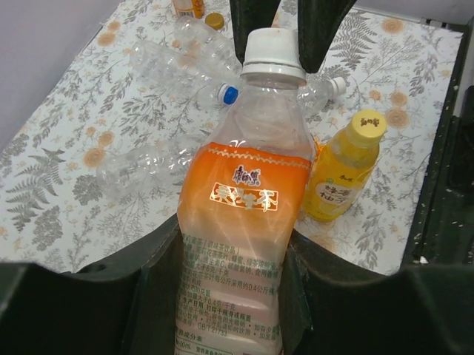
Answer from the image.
Comparing the yellow bottle at pixel <343, 168> and the yellow cap at pixel <366, 129>, the smaller distance from the camera belongs to the yellow cap.
Width-wise, the yellow cap at pixel <366, 129> comes in at 2.9 cm.
